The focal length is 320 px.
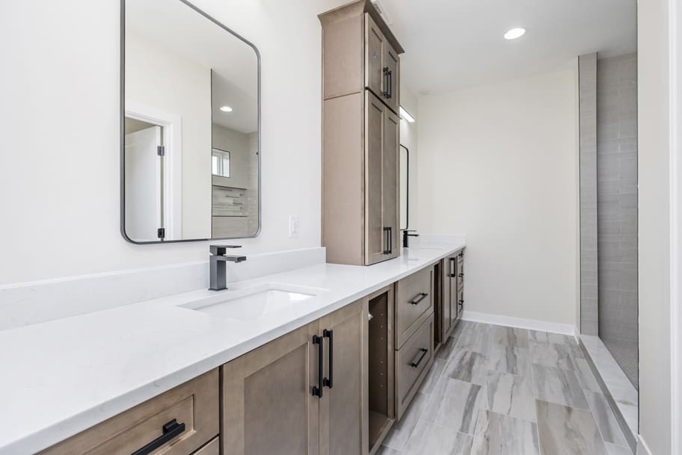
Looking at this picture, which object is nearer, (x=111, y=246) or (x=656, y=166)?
(x=111, y=246)

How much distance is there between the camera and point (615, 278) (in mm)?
2832

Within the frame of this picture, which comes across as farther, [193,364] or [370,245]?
[370,245]

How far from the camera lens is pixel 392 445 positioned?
1573 millimetres

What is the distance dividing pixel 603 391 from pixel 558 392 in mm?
277

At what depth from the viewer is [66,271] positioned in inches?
34.8

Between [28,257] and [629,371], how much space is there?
10.6 ft

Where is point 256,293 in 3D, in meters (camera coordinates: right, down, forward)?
(-0.34, 0.26, 1.28)

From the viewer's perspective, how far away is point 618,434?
1.65 metres

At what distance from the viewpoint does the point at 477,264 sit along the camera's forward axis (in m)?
3.50

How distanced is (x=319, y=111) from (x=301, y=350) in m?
1.56

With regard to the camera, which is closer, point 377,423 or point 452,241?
point 377,423

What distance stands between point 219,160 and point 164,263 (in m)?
0.49

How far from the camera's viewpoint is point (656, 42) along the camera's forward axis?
4.13 ft

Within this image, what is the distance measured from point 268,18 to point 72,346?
1626 mm

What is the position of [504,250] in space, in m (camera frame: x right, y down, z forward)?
(1.72, 0.24, 3.37)

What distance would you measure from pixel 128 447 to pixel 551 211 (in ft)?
11.9

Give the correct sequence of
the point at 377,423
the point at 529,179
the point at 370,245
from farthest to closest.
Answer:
the point at 529,179 > the point at 370,245 > the point at 377,423

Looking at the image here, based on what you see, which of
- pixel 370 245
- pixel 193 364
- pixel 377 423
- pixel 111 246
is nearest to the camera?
pixel 193 364

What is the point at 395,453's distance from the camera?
152 centimetres

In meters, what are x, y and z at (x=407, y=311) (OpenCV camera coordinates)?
(0.35, 0.45, 1.70)

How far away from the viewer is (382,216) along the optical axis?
2098 millimetres

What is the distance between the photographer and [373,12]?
1.93 m
